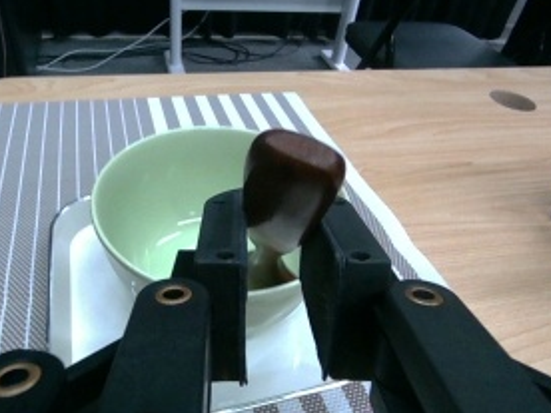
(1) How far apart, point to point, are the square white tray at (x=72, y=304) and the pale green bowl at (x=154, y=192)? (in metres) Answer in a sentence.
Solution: The distance of the square white tray at (x=72, y=304) from the pale green bowl at (x=154, y=192) is about 0.074 metres.
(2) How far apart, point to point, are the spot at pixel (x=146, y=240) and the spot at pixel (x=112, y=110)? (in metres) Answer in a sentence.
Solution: The distance of the spot at pixel (x=146, y=240) from the spot at pixel (x=112, y=110) is about 0.192 metres.
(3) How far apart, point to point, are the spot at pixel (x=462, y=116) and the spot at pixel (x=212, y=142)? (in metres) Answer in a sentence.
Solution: The distance of the spot at pixel (x=462, y=116) from the spot at pixel (x=212, y=142) is about 0.320 metres.
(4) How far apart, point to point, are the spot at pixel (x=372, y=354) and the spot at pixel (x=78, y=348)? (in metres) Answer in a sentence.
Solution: The distance of the spot at pixel (x=372, y=354) from the spot at pixel (x=78, y=348) is about 0.170 metres.
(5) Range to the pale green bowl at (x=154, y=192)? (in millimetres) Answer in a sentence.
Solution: The pale green bowl at (x=154, y=192) appears at a camera distance of 238 millimetres.
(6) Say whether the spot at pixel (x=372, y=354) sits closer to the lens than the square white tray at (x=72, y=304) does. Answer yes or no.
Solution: yes
